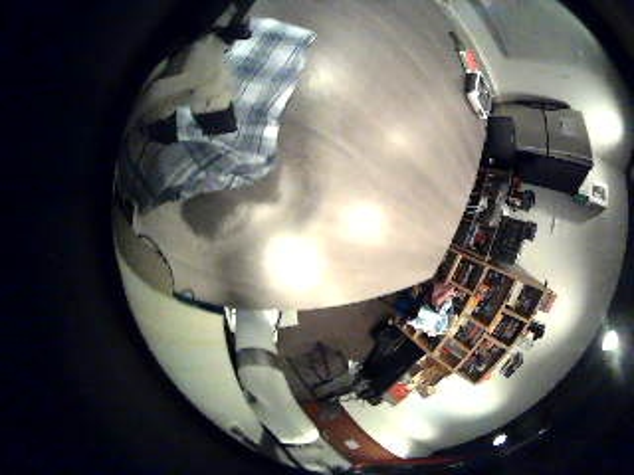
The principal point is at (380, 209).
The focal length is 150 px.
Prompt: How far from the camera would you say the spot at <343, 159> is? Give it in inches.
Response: 8.9in

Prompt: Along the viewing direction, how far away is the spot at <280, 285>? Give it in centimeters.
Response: 20.5cm

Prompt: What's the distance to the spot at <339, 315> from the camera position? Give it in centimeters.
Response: 129.8cm

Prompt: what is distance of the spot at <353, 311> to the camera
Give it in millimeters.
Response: 1400mm

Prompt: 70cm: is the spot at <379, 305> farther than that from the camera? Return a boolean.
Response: true

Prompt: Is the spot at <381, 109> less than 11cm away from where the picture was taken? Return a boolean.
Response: false

